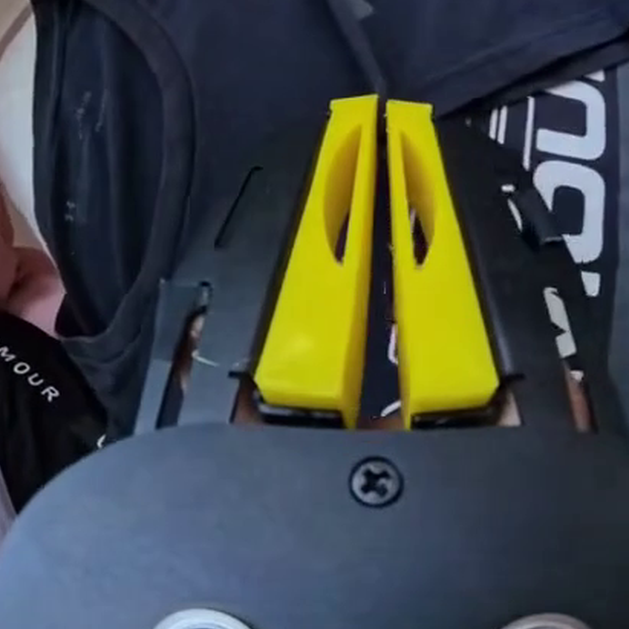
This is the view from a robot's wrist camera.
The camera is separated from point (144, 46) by 6.8 in.
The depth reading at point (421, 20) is 6.2 in.
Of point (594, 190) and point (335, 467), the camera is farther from point (594, 190).
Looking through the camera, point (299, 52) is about 6.5 in away.
